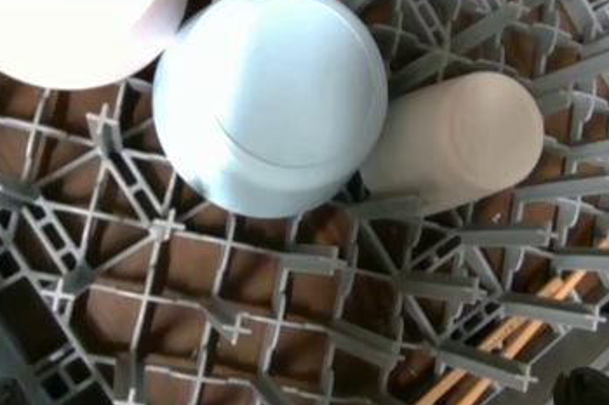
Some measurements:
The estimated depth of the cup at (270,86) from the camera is 25.2cm.
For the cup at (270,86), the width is 10.2cm.
